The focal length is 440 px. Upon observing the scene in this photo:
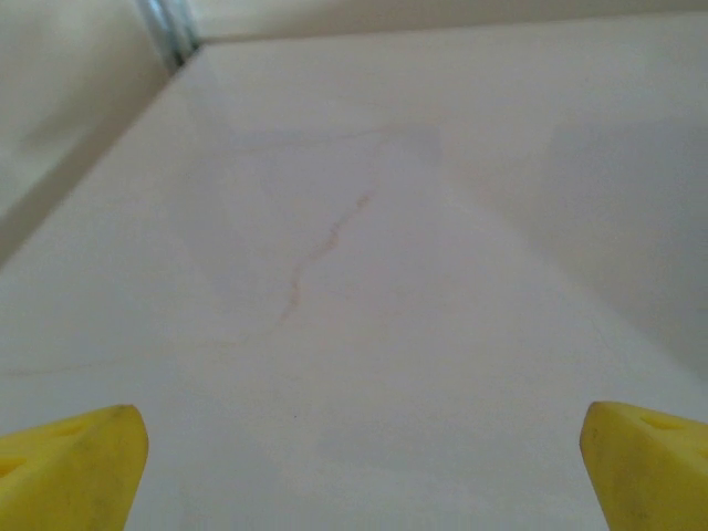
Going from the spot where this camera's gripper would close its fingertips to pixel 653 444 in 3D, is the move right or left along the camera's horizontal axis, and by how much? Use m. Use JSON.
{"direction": "right", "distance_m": 0.049}

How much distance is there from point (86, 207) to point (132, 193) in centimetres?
3.1

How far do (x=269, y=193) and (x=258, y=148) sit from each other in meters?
0.05

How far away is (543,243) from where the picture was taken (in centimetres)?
21.7

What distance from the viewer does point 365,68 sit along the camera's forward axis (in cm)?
36.9

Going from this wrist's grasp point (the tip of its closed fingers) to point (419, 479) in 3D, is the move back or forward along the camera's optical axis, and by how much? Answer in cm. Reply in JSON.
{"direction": "forward", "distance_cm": 6.1}

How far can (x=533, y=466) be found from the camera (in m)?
0.15

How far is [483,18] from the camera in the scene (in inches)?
15.72

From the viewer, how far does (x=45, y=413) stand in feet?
0.64

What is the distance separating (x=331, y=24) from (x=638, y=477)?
1.489 ft

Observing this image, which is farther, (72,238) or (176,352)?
(72,238)

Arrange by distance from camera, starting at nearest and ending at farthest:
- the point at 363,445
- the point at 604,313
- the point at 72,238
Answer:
1. the point at 363,445
2. the point at 604,313
3. the point at 72,238

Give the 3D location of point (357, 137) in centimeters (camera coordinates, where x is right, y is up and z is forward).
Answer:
(0.2, 8.8, 30.2)

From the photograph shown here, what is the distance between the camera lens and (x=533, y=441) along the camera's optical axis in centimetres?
15.7

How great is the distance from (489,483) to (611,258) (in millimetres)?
122

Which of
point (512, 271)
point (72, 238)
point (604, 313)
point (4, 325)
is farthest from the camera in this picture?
point (72, 238)

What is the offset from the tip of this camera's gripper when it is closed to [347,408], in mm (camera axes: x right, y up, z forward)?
(-4, -23, 82)

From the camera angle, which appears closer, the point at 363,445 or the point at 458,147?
the point at 363,445

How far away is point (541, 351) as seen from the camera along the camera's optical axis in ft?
0.59

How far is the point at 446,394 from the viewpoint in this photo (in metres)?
0.17

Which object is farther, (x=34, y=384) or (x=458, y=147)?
(x=458, y=147)

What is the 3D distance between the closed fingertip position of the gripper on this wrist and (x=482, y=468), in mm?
83

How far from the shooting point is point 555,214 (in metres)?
0.23

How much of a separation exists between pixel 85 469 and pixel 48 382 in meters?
0.16

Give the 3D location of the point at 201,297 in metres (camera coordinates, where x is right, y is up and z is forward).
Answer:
(-0.079, -0.017, 0.226)

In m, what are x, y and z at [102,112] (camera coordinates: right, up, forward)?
(-0.221, 0.134, 0.377)

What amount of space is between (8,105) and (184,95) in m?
0.13
